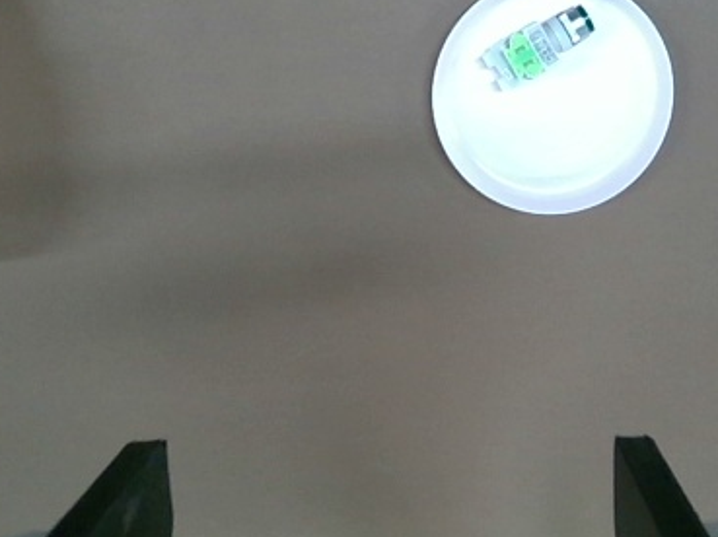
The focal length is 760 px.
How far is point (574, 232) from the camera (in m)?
0.615
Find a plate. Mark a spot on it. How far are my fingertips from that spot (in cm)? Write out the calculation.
Where the fingertips would meet: at (392, 452), depth ≈ 16.4 cm
Plate: at (557, 144), depth ≈ 59.9 cm
Ahead = object depth - fingertip depth = 59.9 - 16.4 = 43.5 cm
Right of the fingertips ≈ 10.2 cm
Down from the fingertips ≈ -8.6 cm
Distance = √(ahead² + right² + down²) = √(43.5² + 10.2² + (-8.6)²) = 45.5 cm
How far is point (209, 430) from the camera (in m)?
0.658
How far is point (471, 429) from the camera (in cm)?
65.2
